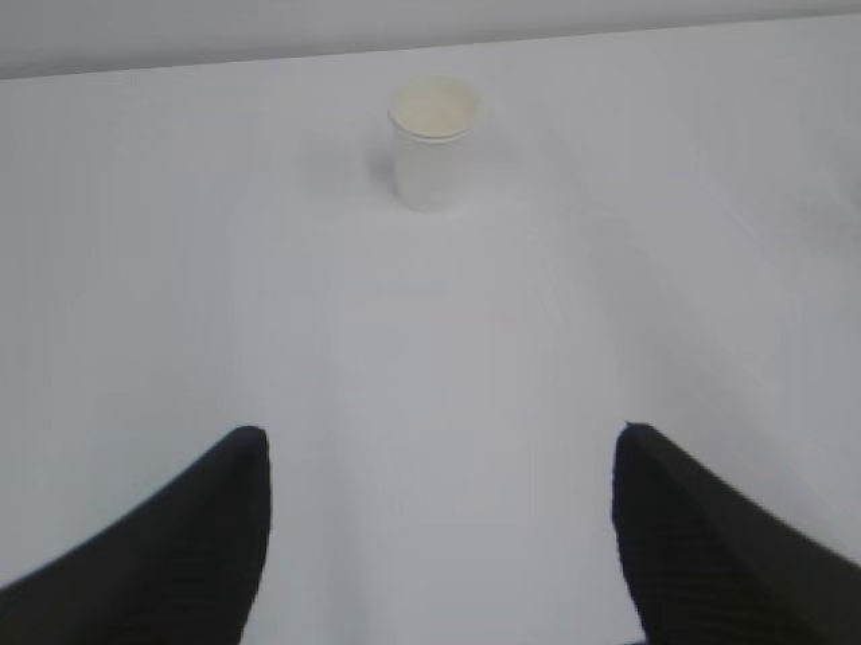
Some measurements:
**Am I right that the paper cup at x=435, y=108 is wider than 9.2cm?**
No.

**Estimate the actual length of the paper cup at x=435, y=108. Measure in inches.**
4.0in.

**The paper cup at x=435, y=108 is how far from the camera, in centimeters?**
50.8cm.

